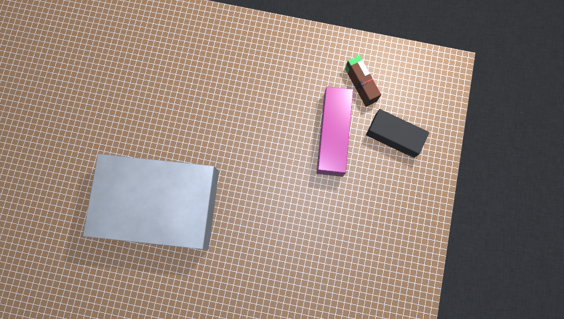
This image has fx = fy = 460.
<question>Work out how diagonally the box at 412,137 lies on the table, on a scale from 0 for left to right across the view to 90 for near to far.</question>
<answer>approx. 26 degrees</answer>
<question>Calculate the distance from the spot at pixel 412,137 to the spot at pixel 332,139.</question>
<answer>approx. 127 mm</answer>
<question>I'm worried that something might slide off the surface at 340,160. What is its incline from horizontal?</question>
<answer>approx. 0 degrees</answer>
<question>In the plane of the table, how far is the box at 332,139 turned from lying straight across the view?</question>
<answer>approx. 84 degrees</answer>
